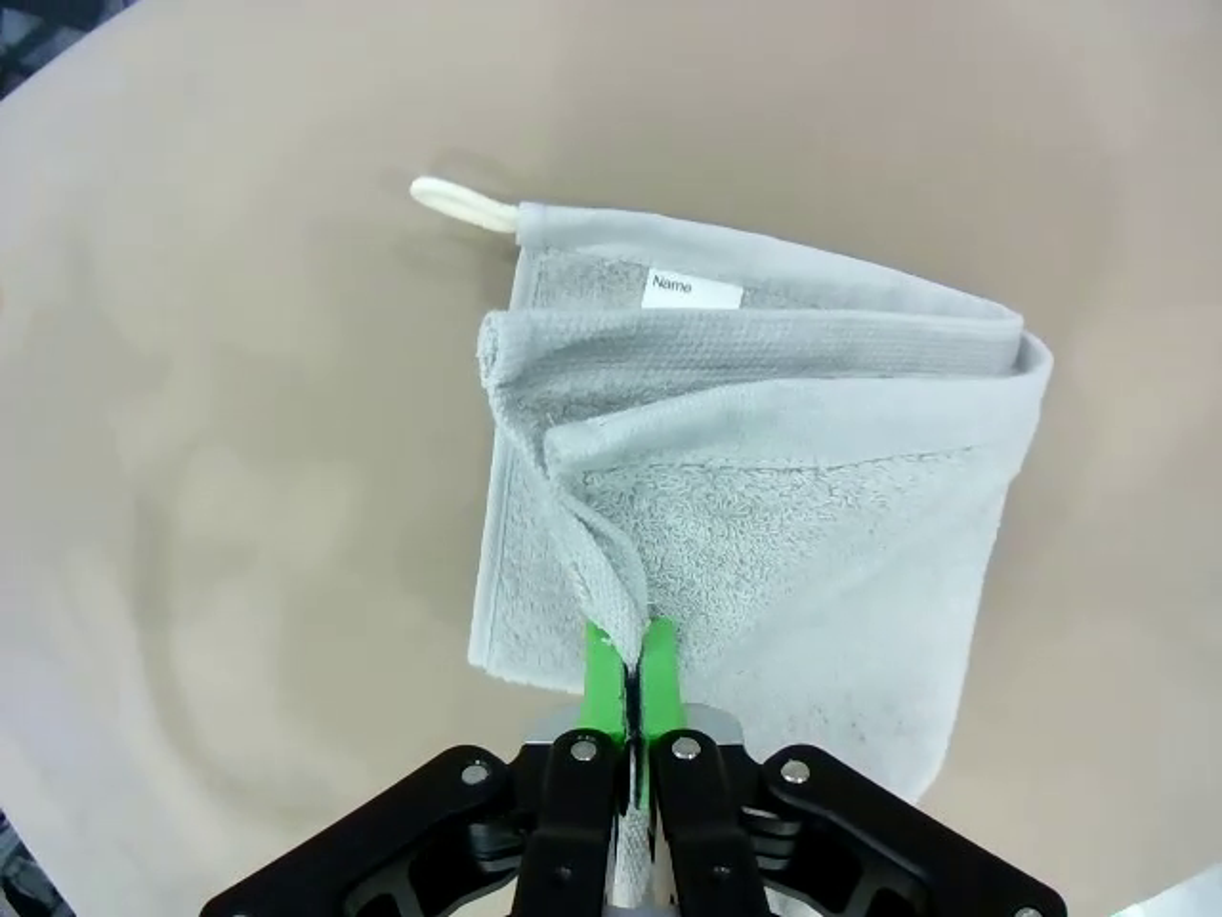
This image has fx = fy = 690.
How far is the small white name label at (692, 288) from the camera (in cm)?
21.8
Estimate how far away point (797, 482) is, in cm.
19.4
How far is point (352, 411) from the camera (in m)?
0.237
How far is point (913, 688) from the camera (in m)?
0.216
